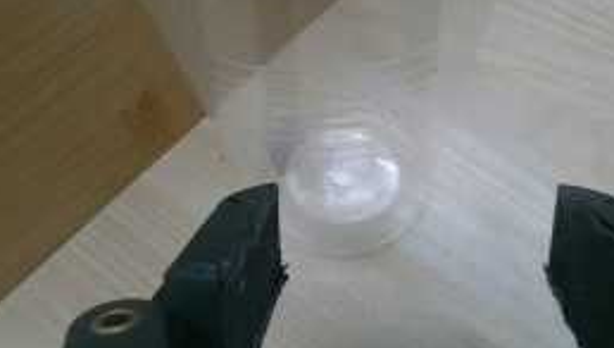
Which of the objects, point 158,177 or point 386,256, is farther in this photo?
point 158,177

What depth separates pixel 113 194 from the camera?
0.498 ft

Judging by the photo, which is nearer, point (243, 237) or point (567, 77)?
point (243, 237)

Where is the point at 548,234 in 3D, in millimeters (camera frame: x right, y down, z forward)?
(66, 16, 133)

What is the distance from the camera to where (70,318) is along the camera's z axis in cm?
13.5

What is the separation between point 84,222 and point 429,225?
0.094 meters

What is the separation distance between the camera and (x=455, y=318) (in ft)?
0.407

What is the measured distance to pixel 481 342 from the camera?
12.0 cm

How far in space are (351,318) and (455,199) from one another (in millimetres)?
45

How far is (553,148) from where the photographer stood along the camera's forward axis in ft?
0.485

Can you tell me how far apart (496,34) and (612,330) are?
5.06 inches

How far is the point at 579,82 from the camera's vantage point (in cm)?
16.0

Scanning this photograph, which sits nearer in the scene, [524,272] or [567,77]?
[524,272]

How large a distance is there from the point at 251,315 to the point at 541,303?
81mm

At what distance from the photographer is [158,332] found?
2.44 inches

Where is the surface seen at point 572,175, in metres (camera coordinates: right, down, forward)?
(0.077, 0.000, 0.142)

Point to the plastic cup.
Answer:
(327, 79)

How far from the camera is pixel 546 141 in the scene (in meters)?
0.149
